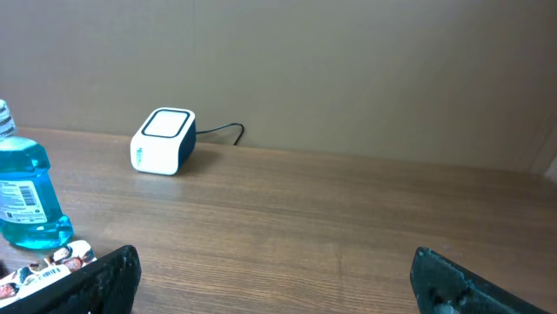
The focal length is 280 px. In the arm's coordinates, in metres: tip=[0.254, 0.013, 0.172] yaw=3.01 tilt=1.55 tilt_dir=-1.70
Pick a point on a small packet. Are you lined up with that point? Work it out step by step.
Small packet: at (37, 275)
Going straight down, the gripper lands: below the image
Gap right in the image ≈ -0.222 m
Gap up in the image ≈ 0.125 m
Image right, in the arm's axes = (cos(yaw), sin(yaw)) = (cos(3.01), sin(3.01)) = (-0.991, 0.131)
Image up, in the arm's axes = (-sin(yaw), cos(yaw)) = (-0.131, -0.991)
Move = gap right × image right + gap up × image up = -0.222 × (-0.991, 0.131) + 0.125 × (-0.131, -0.991) = (0.204, -0.153) m
Target = tip + move = (0.254, 0.013) + (0.204, -0.153) = (0.458, -0.140) m
Distance to move = √(0.204² + (-0.153)²) = 0.255 m
Lined up (within 0.02 m)? 0.255 ≥ 0.02, so no
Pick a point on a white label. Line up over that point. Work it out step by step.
White label: at (22, 210)
Going straight down, the gripper lands: below the image
Gap right in the image ≈ -0.272 m
Gap up in the image ≈ 0.180 m
Image right, in the arm's axes = (cos(yaw), sin(yaw)) = (cos(3.01), sin(3.01)) = (-0.991, 0.131)
Image up, in the arm's axes = (-sin(yaw), cos(yaw)) = (-0.131, -0.991)
Move = gap right × image right + gap up × image up = -0.272 × (-0.991, 0.131) + 0.180 × (-0.131, -0.991) = (0.246, -0.214) m
Target = tip + move = (0.254, 0.013) + (0.246, -0.214) = (0.500, -0.201) m
Distance to move = √(0.246² + (-0.214)²) = 0.326 m
Lined up to begin with (within 0.02 m)? 0.326 ≥ 0.02, so no
